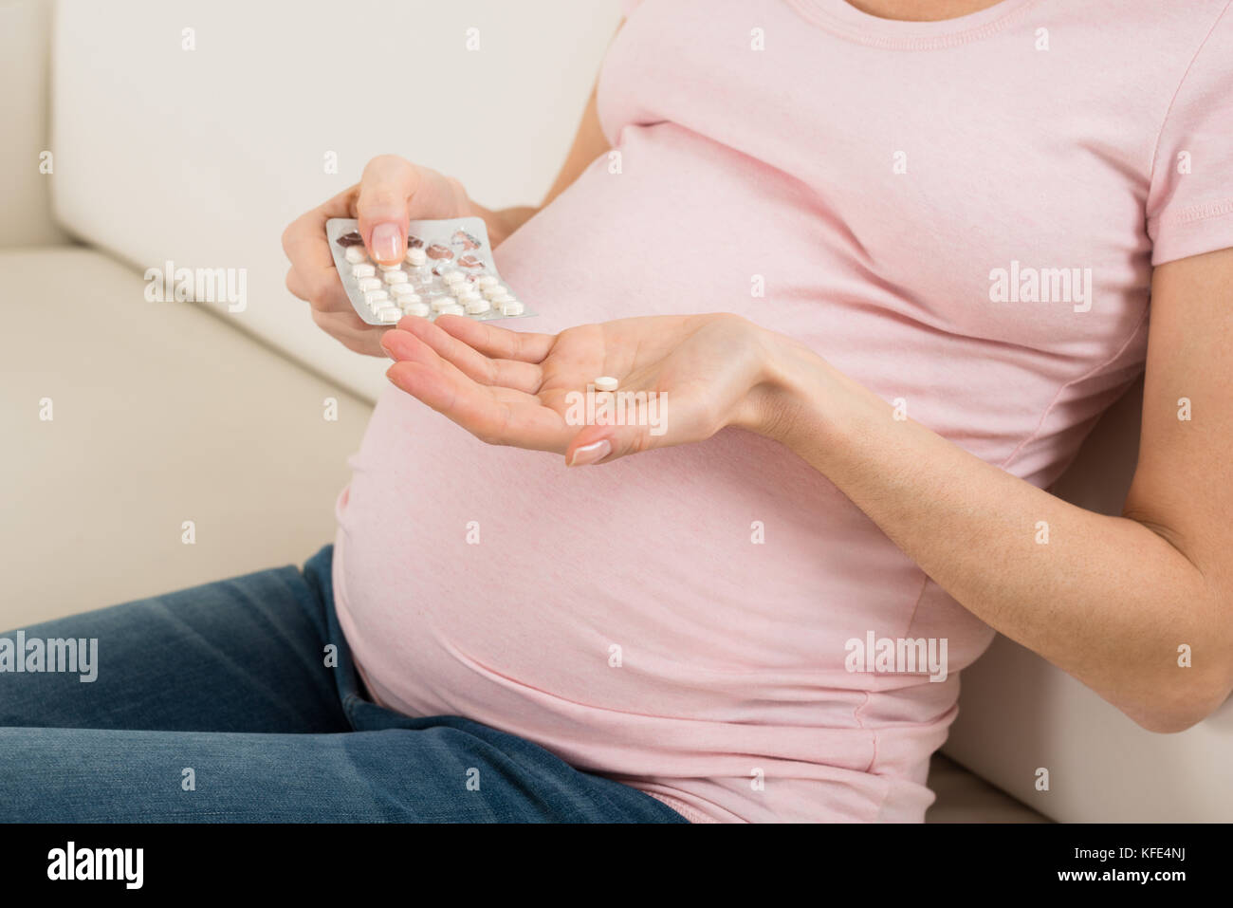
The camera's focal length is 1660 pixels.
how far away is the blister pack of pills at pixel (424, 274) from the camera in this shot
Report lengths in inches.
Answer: About 28.4 inches from the camera.
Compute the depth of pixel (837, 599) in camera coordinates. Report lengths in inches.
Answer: The depth is 27.5 inches.
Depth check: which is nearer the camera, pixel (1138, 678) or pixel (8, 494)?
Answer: Pixel (1138, 678), I think.
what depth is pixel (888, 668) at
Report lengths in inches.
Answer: About 27.9 inches.
